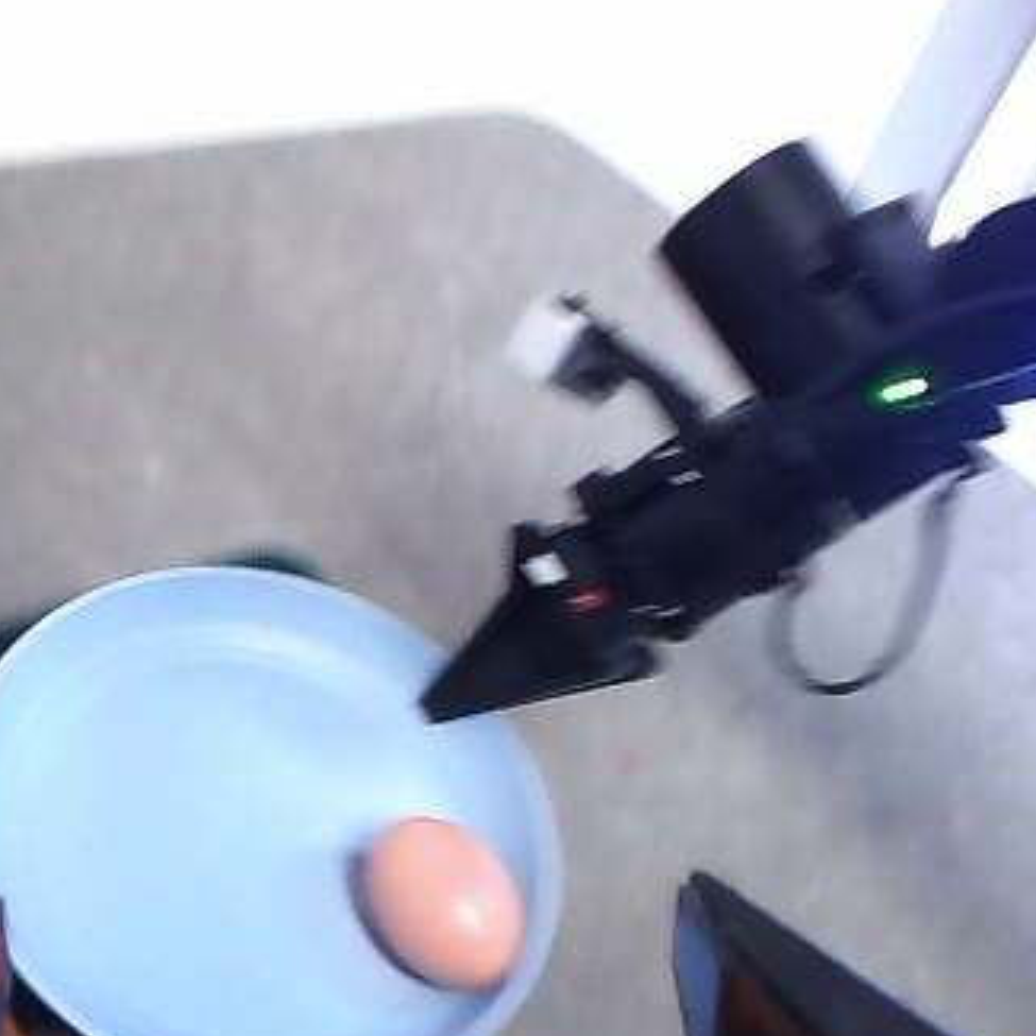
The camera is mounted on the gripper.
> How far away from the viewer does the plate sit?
557 millimetres.
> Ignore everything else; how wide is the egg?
56 millimetres.
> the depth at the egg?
508 millimetres.
